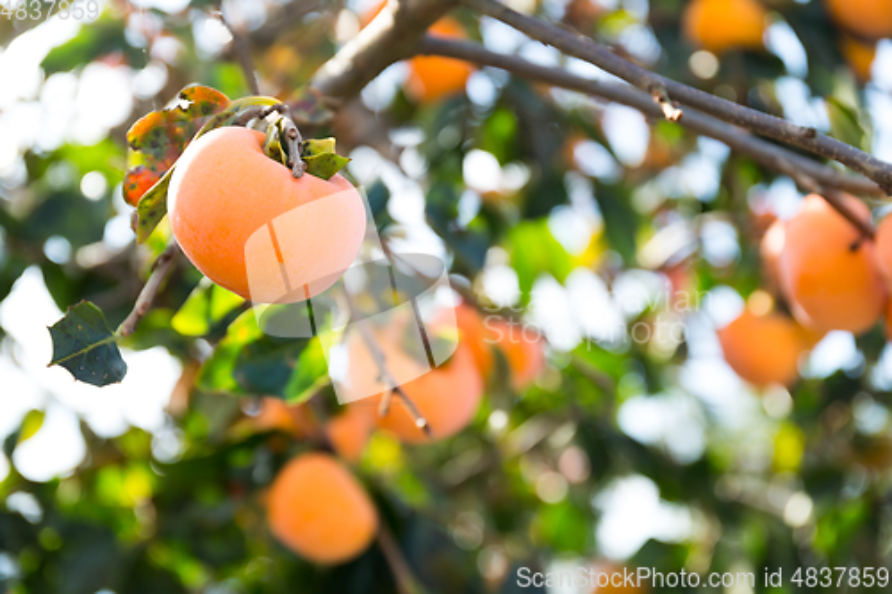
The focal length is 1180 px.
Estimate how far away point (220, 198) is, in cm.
42.5
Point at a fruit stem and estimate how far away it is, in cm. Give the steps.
Position in the image: (293, 147)
Edge pixels: (286, 115), (298, 177)
Size in the image = √((298 − 286)² + (177 − 115)²) = 63 px
Actual size ≈ 2.4 cm
Distance from the camera = focal length × actual size / size in the image = 1180 × 2.4 / 63 = 45.0 cm
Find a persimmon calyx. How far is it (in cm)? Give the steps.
Position in the image: (302, 150)
Edge pixels: (266, 131), (339, 170)
Size in the image = √((339 − 266)² + (170 − 131)²) = 83 px
Actual size ≈ 3.1 cm
Distance from the camera = focal length × actual size / size in the image = 1180 × 3.1 / 83 = 44.1 cm
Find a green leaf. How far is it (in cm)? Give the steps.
Position in the image: (264, 364)
Edge pixels: (207, 359), (327, 370)
Size in the image = √((327 − 207)² + (370 − 359)²) = 121 px
Actual size ≈ 6.2 cm
Distance from the camera = focal length × actual size / size in the image = 1180 × 6.2 / 121 = 60.5 cm
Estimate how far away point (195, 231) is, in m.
0.429
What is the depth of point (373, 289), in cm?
71.0
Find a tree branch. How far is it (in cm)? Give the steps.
Position in the image: (689, 120)
Edge pixels: (425, 38), (882, 195)
Size in the image = √((882 − 425)² + (195 − 38)²) = 483 px
Actual size ≈ 24.9 cm
Distance from the camera = focal length × actual size / size in the image = 1180 × 24.9 / 483 = 60.8 cm
